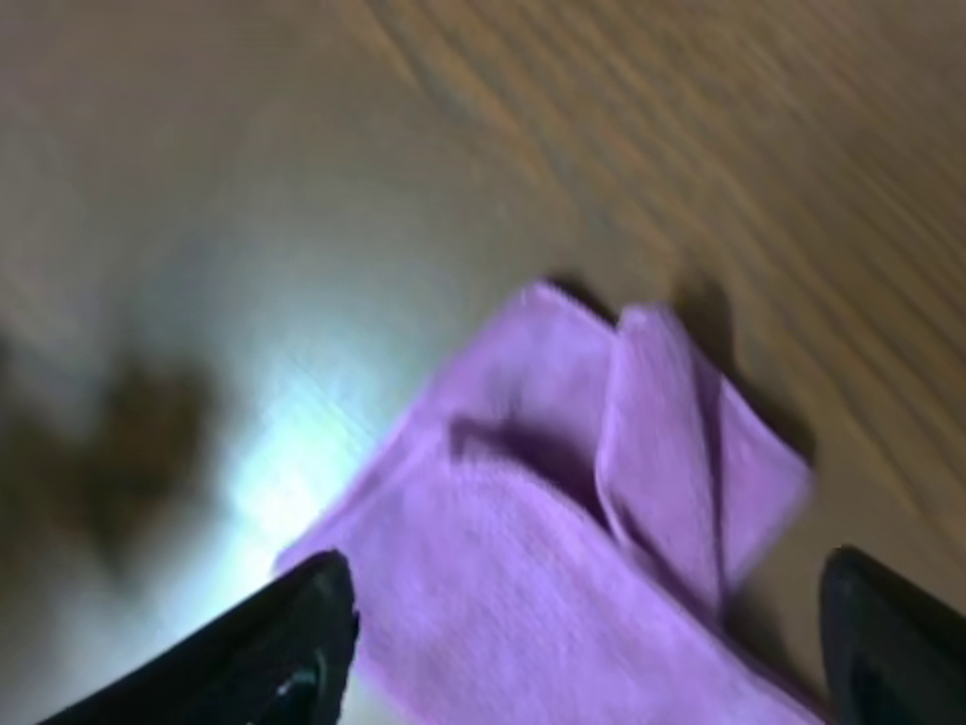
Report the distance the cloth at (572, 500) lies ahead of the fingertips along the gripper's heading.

~14.3cm

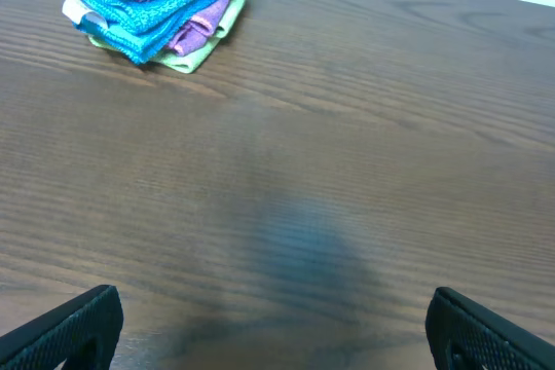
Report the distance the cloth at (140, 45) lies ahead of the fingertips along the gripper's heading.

~21.4cm

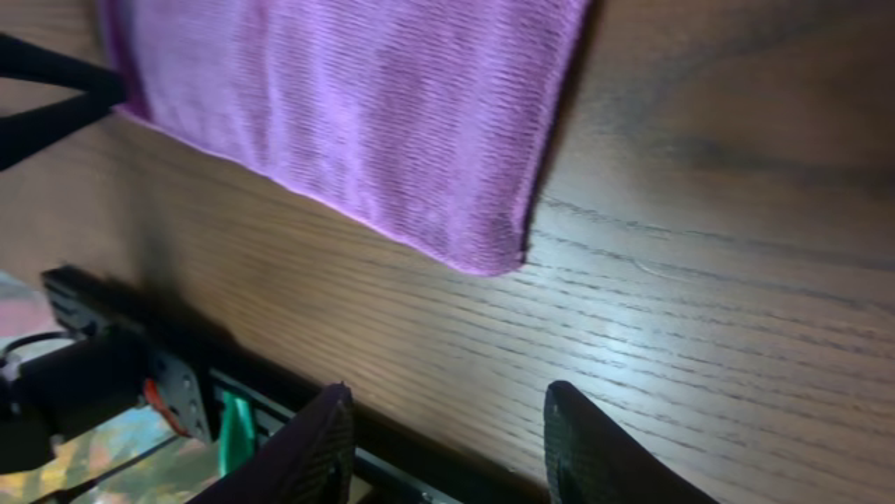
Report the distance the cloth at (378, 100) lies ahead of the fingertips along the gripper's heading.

~10.9cm

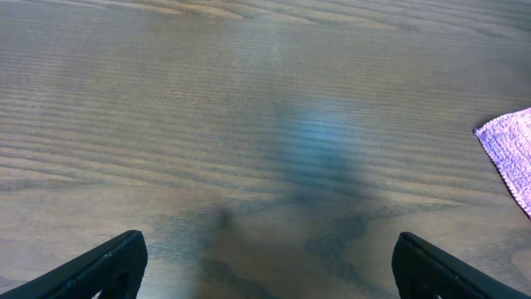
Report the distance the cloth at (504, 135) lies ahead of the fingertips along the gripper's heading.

~13.0cm

